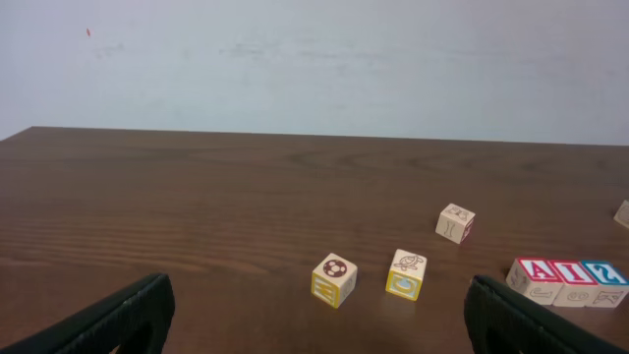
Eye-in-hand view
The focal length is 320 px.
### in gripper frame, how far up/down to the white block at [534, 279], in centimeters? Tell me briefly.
It's 13.4 centimeters down.

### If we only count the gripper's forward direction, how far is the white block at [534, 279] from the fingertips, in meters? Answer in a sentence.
The approach-axis offset between the TCP and the white block at [534, 279] is 0.143 meters.

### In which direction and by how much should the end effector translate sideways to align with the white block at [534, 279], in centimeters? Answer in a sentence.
The left/right gap between the gripper fingers and the white block at [534, 279] measures 19.4 centimeters to the right.

